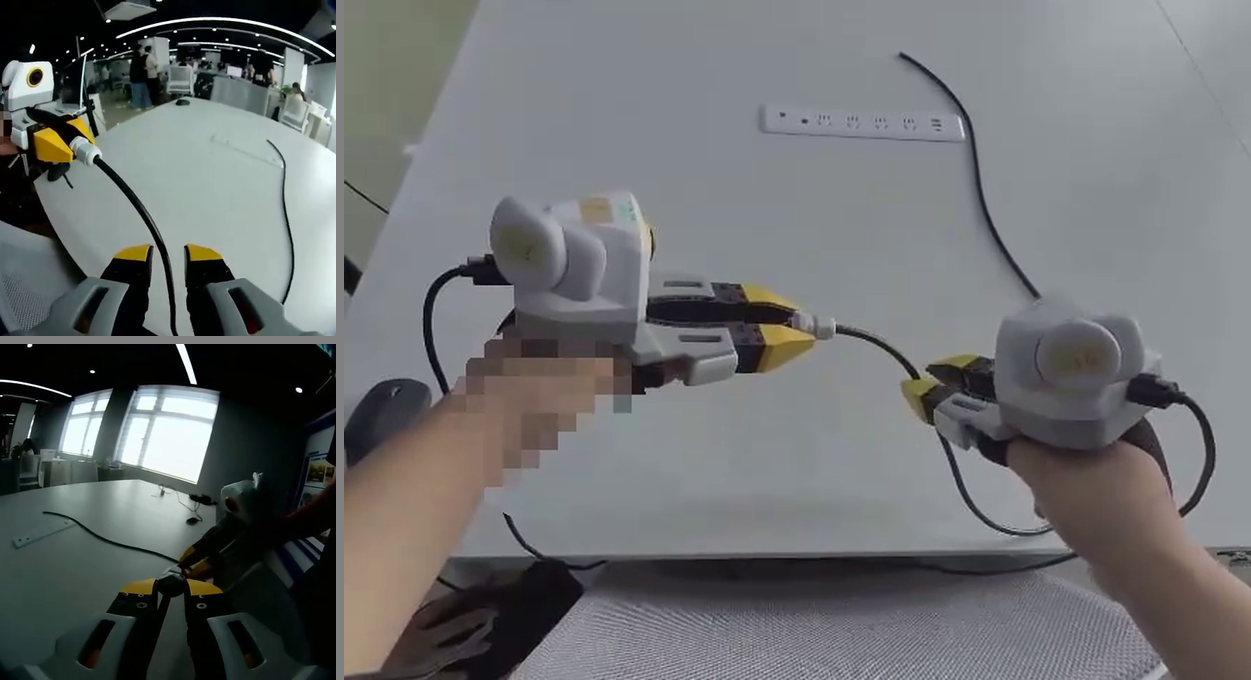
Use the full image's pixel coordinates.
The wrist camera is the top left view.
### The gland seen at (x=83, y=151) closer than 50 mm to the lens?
no

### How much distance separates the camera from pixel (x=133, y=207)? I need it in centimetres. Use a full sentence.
The camera is separated from pixel (x=133, y=207) by 32.4 cm.

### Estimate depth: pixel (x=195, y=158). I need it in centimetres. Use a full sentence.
From where the picture was taken, pixel (x=195, y=158) is about 46.2 cm away.

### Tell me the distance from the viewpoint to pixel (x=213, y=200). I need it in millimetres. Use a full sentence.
The z-distance from the camera to pixel (x=213, y=200) is 334 mm.

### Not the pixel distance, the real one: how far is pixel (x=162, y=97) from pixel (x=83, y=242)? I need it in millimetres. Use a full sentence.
Between pixel (x=162, y=97) and pixel (x=83, y=242), the distance is 3630 mm.

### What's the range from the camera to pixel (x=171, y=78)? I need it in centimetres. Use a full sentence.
Along the camera's viewing axis, pixel (x=171, y=78) is 234.1 cm out.

